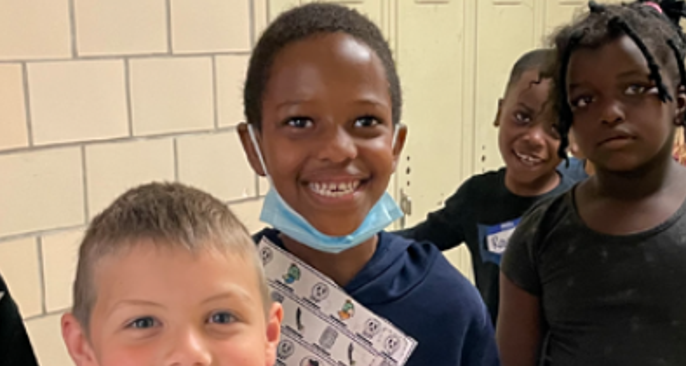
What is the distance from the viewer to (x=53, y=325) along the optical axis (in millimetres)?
2060

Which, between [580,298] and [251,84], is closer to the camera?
[251,84]

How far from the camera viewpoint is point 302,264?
1268mm

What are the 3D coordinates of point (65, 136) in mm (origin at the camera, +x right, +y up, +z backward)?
(-639, 105, -2051)

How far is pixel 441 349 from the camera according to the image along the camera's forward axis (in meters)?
1.21

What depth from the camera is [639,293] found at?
1544 millimetres

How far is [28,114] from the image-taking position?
1.98m

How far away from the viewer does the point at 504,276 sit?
1.72 meters

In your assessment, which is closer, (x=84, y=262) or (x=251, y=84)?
(x=84, y=262)

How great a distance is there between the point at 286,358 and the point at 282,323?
0.05 meters

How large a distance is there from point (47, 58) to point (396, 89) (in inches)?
38.9

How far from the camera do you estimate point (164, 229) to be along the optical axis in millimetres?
952

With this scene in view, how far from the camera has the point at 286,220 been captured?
4.19 feet

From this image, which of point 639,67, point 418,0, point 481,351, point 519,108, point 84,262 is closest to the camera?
point 84,262

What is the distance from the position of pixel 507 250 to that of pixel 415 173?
3.90 ft

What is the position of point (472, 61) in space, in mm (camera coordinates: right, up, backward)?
(437, 407, -3071)

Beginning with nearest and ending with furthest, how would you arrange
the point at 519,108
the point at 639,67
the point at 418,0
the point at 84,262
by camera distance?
the point at 84,262, the point at 639,67, the point at 519,108, the point at 418,0

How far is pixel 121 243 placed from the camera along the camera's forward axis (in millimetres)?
956

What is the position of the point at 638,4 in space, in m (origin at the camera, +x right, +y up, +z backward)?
(0.55, 0.33, -1.70)

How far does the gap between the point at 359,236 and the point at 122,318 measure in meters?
0.42

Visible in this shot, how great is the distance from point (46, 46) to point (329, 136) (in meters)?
1.02

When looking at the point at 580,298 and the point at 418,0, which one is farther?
the point at 418,0

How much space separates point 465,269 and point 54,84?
64.3 inches
